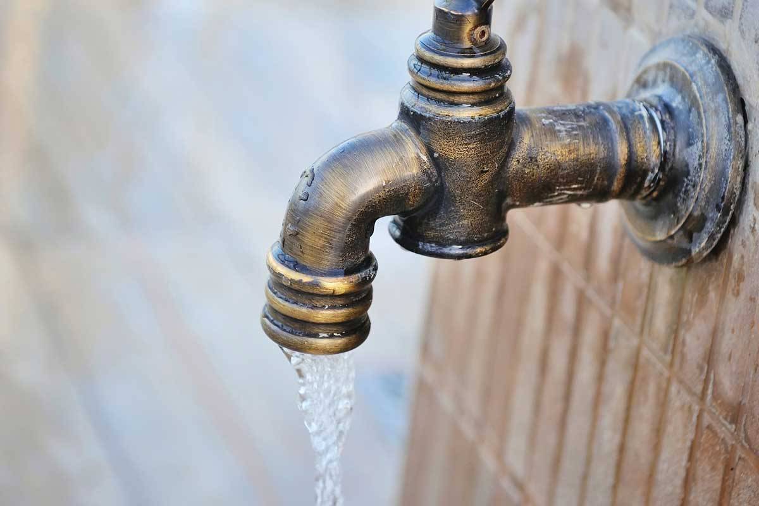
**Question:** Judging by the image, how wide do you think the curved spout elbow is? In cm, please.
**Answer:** Approximately 2.6 centimetres

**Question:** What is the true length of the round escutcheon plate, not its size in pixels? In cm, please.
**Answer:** Approximately 5.9 centimetres

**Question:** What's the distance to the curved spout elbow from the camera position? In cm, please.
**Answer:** Approximately 37.8 centimetres

